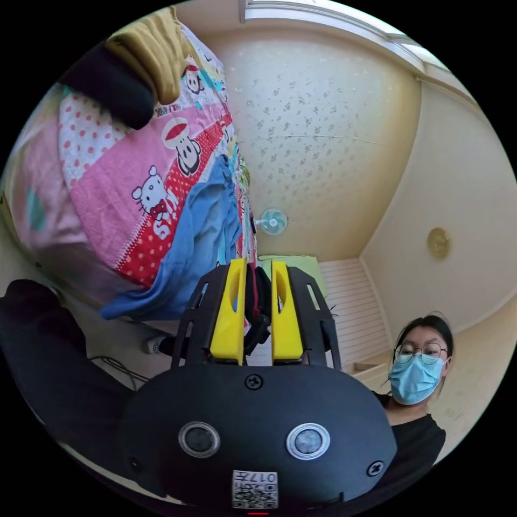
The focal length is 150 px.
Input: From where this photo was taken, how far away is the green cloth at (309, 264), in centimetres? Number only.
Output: 276.1
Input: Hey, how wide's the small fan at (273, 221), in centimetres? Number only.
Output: 34.5
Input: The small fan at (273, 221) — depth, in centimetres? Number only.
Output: 188.0
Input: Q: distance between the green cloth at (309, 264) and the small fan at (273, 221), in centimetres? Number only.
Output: 127.6
